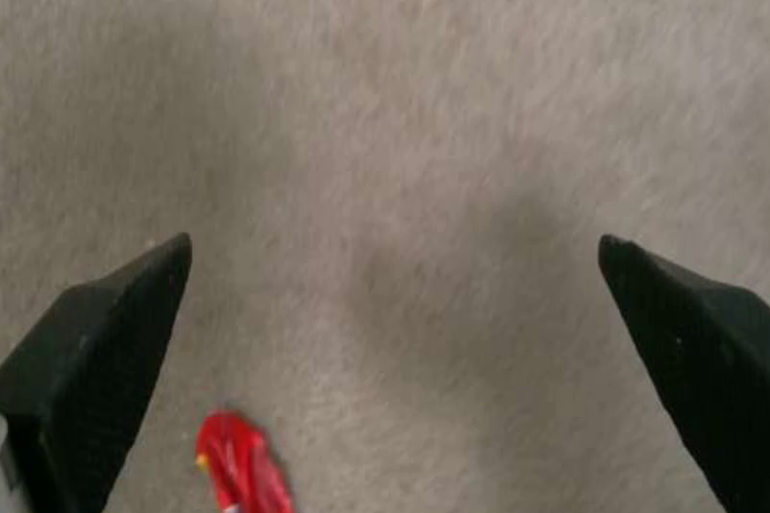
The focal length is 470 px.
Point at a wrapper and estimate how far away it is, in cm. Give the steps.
Pixel: (247, 483)
Edges: (216, 495), (282, 472)
Span in the image = √((282 - 216)² + (495 - 472)²) = 70 px
True span ≈ 3.1 cm
Distance = focal length · true span / span in the image = 470 · 3.1 / 70 = 20.8 cm
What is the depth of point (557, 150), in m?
0.261
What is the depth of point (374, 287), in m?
0.244
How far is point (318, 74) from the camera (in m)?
0.261
